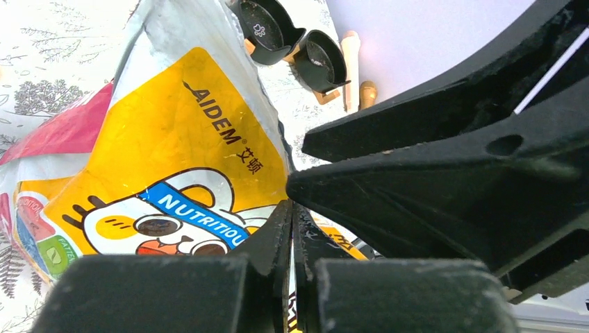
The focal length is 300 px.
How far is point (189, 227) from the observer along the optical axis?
179 mm

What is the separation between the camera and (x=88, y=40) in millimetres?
356

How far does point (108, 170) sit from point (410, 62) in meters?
0.728

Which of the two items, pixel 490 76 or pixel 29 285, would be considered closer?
pixel 490 76

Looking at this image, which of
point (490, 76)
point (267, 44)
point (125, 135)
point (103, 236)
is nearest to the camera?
point (490, 76)

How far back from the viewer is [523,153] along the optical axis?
7.8 cm

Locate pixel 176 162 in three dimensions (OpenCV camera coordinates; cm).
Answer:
(-6.3, -0.4, 15.7)

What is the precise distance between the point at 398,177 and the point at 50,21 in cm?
42.3

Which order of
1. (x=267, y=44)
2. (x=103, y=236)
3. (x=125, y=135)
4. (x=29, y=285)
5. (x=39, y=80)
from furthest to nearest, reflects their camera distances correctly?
(x=267, y=44)
(x=39, y=80)
(x=29, y=285)
(x=103, y=236)
(x=125, y=135)

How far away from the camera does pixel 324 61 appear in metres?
0.653

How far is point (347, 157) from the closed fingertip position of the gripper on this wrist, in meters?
0.038

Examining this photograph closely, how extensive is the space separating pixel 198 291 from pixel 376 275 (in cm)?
1.9

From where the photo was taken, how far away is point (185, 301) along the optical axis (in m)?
0.031

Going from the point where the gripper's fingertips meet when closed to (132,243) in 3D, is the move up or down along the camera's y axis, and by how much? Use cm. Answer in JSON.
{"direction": "down", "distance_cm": 2.6}

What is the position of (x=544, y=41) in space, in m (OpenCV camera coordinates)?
(0.087, -0.045, 0.104)

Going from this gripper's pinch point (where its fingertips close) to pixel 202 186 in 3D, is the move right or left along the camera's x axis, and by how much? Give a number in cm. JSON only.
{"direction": "left", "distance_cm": 5.0}

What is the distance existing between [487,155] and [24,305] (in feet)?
1.198

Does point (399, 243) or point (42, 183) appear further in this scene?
point (42, 183)

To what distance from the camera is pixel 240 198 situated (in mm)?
172

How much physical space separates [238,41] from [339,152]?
0.233ft

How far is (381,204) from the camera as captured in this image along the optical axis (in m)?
0.113

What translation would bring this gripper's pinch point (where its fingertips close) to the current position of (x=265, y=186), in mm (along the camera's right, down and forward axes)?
(-15, -9, 20)

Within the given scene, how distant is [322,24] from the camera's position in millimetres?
754

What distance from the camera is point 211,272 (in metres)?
0.033

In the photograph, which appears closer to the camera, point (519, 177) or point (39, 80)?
point (519, 177)

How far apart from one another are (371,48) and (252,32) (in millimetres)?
376

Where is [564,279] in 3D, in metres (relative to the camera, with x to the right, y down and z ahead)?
(0.088, 0.036, 0.097)
